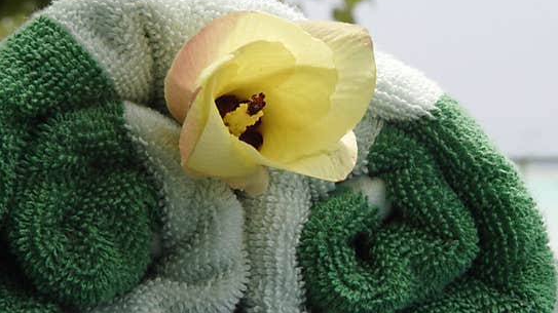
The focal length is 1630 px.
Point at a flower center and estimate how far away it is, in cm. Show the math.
Pixel: (244, 117)
Opposite edges: (227, 94), (262, 144)
Size in pixels = sqrt((262 - 227)**2 + (144 - 94)**2) = 61 px
Physical size ~ 2.2 cm
Depth = focal length * physical size / size in pixels = 1630 * 2.2 / 61 = 58.8 cm
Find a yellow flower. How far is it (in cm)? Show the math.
Pixel: (271, 98)
Opposite edges: (173, 114), (374, 79)
Size in pixels = sqrt((374 - 173)**2 + (114 - 79)**2) = 204 px
Physical size ~ 7.4 cm
Depth = focal length * physical size / size in pixels = 1630 * 7.4 / 204 = 59.1 cm
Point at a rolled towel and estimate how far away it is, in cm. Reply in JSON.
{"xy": [400, 247], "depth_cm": 61.2}
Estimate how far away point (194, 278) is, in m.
0.61
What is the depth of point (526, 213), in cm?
63.2
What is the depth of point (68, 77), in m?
0.60
